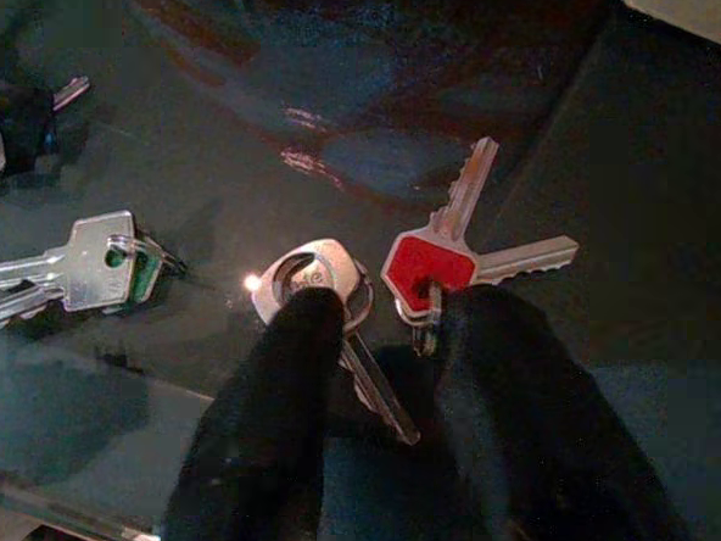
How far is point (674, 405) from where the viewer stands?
11.8 centimetres

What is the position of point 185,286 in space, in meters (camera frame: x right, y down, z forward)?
(-0.047, 0.004, 0.133)

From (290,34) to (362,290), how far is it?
0.083 m

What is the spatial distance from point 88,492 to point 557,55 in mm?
172

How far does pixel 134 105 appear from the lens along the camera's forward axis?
0.147m

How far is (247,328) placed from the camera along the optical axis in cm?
12.9

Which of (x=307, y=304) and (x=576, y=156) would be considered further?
(x=576, y=156)

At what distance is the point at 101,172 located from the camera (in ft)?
0.469

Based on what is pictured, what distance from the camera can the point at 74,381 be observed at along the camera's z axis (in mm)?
131

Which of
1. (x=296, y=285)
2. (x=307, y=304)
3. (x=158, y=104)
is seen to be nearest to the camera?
(x=307, y=304)

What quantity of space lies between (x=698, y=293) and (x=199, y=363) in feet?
0.418

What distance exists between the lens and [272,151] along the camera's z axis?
14.0 cm

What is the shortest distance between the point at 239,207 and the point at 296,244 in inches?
0.78

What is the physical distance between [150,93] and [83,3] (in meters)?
0.043

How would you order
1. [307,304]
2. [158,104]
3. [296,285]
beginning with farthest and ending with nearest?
[158,104] > [296,285] > [307,304]

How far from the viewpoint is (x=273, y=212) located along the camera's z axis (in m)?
0.136

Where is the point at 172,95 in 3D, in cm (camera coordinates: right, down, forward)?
(-5.7, -5.3, 14.7)

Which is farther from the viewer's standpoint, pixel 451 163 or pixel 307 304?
pixel 451 163

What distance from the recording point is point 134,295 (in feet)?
0.405

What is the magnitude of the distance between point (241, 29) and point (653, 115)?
121 mm

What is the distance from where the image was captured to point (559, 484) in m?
0.060

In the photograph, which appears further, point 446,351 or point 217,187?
point 217,187

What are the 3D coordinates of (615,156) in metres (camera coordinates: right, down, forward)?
(0.069, -0.031, 0.132)
